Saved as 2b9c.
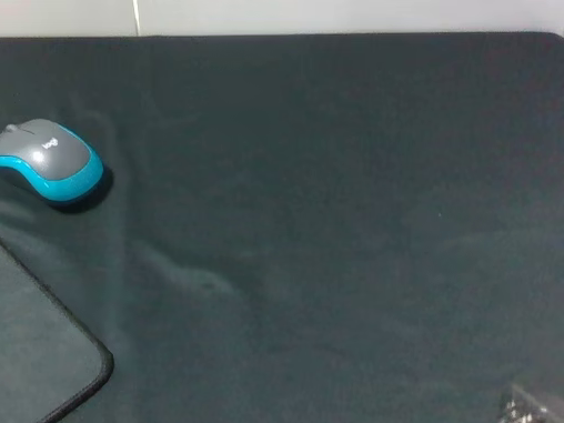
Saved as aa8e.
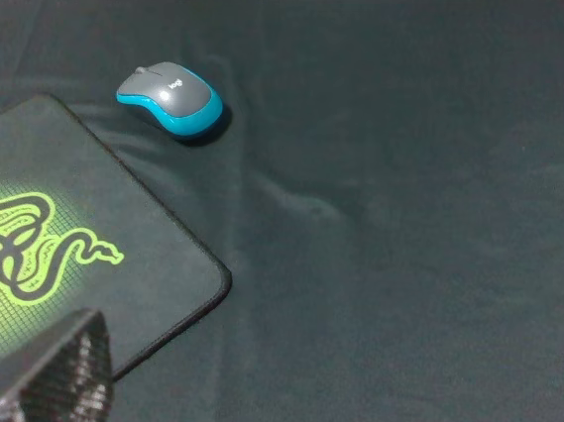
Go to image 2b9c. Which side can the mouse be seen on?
left
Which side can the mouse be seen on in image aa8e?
left
